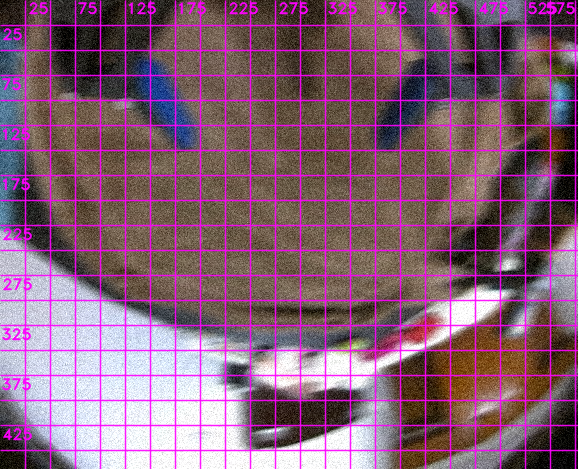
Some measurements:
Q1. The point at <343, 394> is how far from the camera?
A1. approx. 1.597 metres

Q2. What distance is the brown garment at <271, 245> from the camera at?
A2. approx. 0.232 metres

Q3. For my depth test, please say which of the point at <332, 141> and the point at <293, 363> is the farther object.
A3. the point at <293, 363>

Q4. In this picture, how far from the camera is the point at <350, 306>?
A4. approx. 0.340 metres

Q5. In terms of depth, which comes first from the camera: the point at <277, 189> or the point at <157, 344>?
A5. the point at <277, 189>

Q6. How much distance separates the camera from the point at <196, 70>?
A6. approx. 0.120 metres

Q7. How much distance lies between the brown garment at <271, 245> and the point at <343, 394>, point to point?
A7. approx. 2.256 metres

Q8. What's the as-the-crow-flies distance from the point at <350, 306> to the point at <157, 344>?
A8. approx. 0.865 metres

